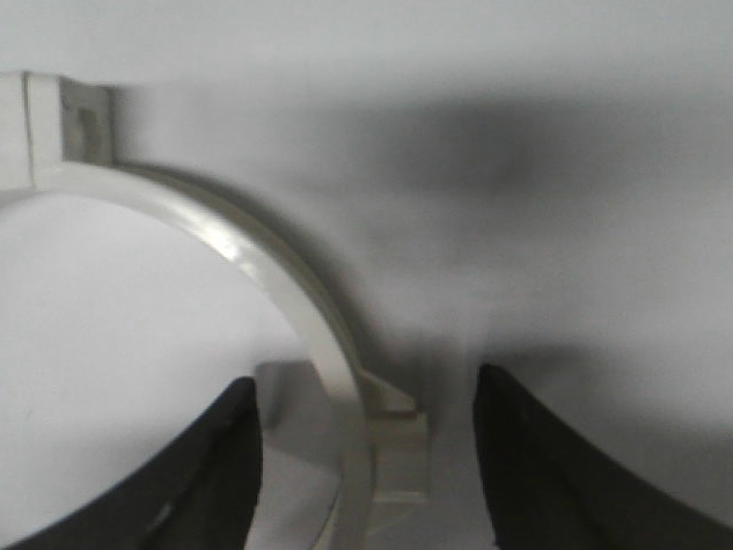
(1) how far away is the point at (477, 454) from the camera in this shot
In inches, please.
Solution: Approx. 4.5 in
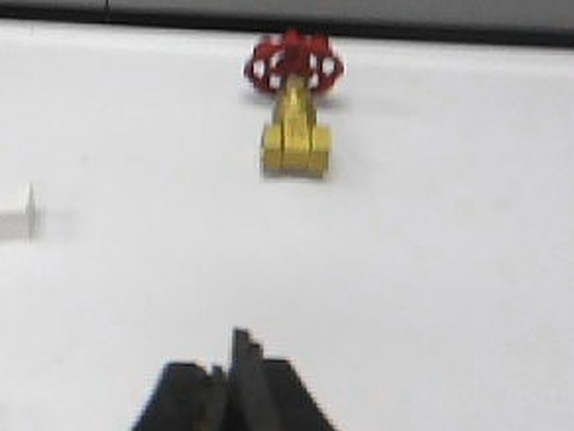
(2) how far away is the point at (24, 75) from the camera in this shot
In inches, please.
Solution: Approx. 20.7 in
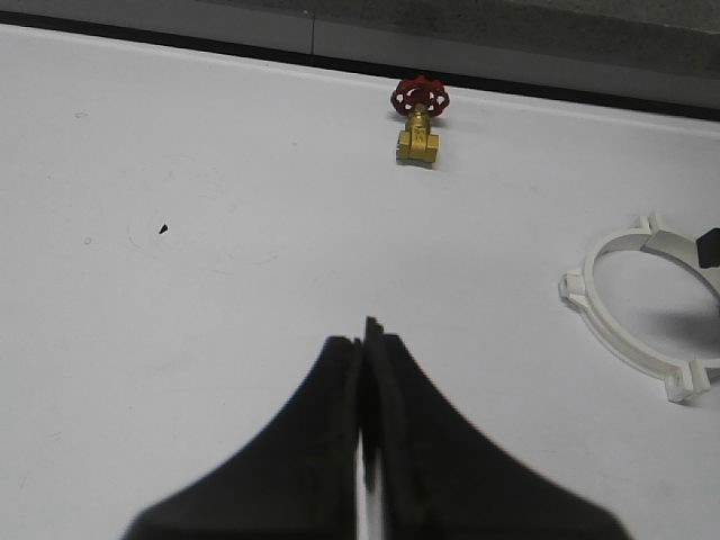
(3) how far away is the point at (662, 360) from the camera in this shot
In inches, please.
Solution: Approx. 14.4 in
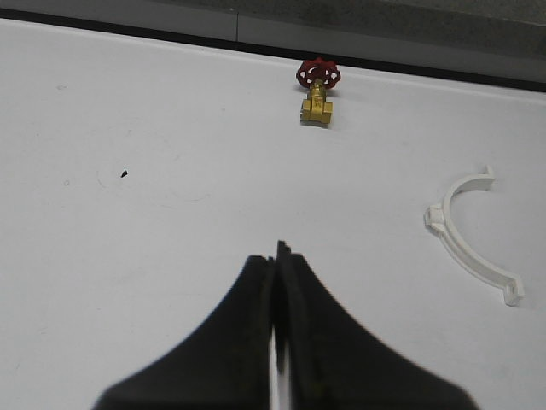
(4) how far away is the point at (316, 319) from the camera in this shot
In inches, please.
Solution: Approx. 3.3 in
